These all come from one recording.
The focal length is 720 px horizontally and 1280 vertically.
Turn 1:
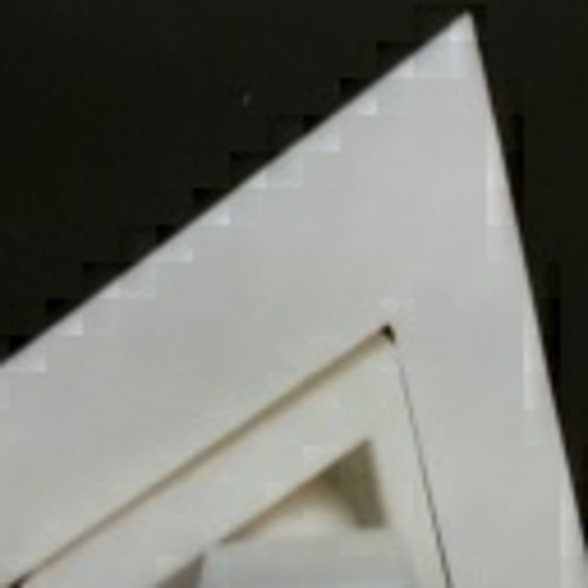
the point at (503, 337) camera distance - 12 centimetres
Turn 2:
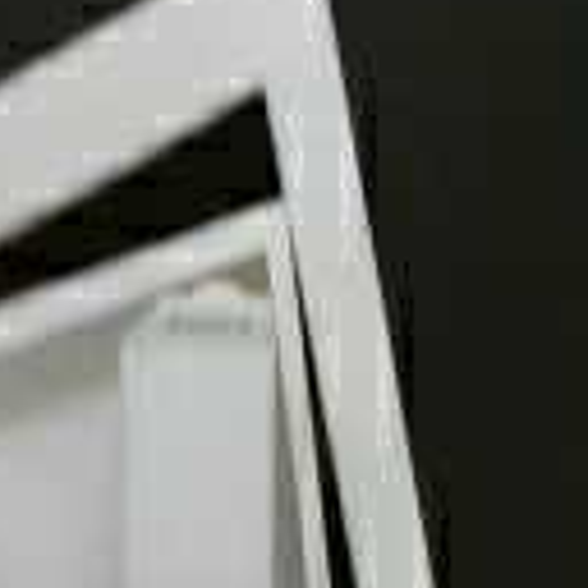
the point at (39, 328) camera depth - 20 centimetres
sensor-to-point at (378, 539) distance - 21 centimetres
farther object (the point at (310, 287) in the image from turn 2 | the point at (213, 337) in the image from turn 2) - The point at (310, 287) in the image from turn 2
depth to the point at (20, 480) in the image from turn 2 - 22 centimetres
